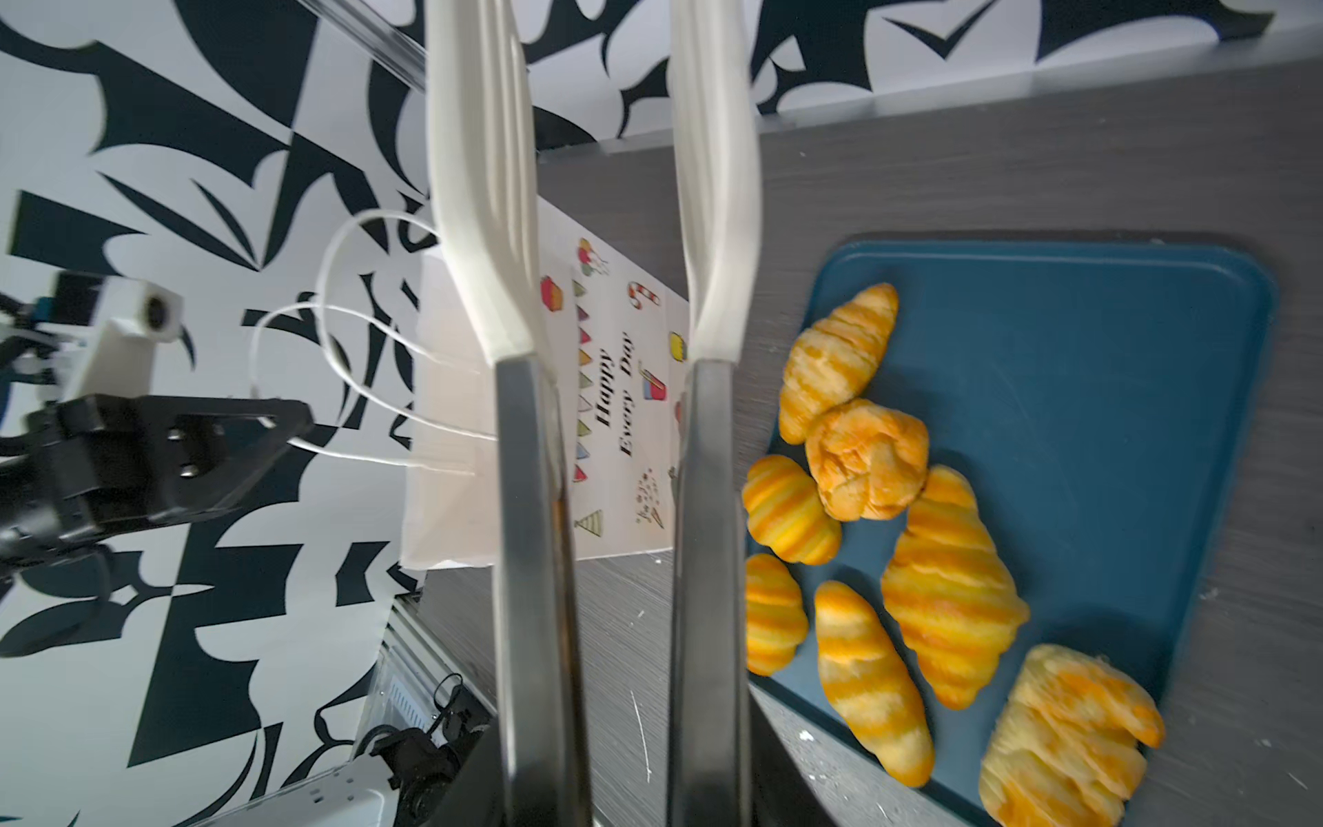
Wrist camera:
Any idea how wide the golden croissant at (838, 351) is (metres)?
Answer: Just about 0.065 metres.
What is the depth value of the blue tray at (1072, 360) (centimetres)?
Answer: It's 32.2 centimetres away.
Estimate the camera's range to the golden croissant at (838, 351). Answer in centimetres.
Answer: About 37.4 centimetres from the camera.
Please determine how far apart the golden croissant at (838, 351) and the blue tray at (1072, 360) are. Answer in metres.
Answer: 0.150 metres
